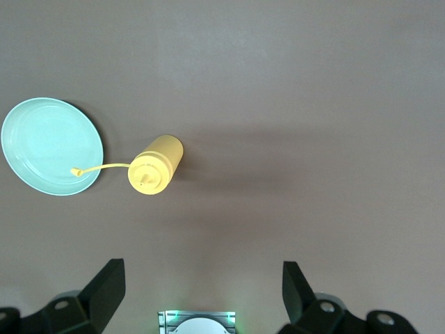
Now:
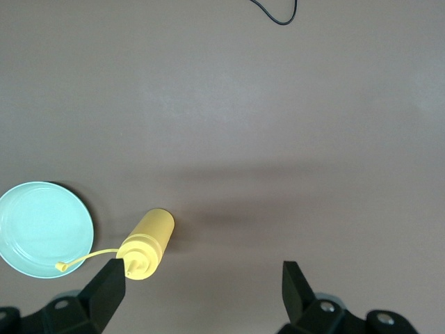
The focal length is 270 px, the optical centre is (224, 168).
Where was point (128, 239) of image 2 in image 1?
[140, 155]
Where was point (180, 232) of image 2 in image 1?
[188, 161]
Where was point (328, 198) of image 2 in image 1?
[338, 137]
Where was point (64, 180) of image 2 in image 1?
[73, 99]
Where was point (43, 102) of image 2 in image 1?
[49, 11]
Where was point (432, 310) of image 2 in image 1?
[419, 251]
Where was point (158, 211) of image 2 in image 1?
[168, 136]
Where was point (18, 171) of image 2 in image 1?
[26, 86]
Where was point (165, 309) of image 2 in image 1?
[169, 233]
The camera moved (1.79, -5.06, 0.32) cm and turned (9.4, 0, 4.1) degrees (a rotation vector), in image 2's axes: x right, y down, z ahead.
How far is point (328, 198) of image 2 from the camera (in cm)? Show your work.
Match in image 1: (338, 137)
Lens distortion: small
Corrected for the turn = (338, 137) rotated by (-9.4, 0, -4.1) degrees = (336, 173)
Parallax in y = 173 - 198 = -25 px
Pixels from centre = 173 - 168 = 5 px
Depth = (focal length × move down - pixels from centre × move ahead) / parallax = (270 × (-5.06) - 5 × 0.32) / (-25) = (-1366.2 - 1.6) / (-25) = -1367.8 / (-25) = 54.7 cm
